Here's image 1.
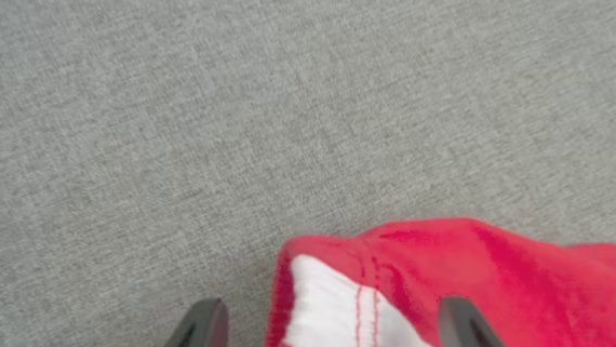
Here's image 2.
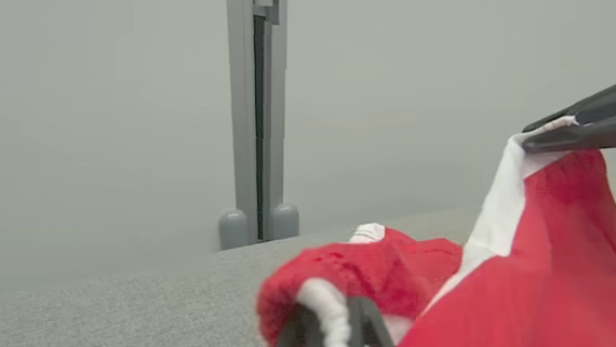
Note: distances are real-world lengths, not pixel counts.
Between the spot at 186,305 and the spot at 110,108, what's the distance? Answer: ~14 inches
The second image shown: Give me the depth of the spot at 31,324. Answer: ~12 inches
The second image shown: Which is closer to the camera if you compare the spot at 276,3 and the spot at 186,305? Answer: the spot at 186,305
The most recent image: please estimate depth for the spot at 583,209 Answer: ~12 inches
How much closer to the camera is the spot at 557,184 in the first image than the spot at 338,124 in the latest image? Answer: 22 inches
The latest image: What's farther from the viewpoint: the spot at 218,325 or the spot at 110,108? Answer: the spot at 110,108
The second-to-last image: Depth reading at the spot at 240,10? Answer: ~8 inches
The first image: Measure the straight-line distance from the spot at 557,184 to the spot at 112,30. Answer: ~6 inches
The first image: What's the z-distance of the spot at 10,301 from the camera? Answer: ~6 inches
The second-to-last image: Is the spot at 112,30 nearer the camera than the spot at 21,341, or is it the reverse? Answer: the spot at 21,341
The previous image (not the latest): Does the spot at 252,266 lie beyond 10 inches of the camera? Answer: no
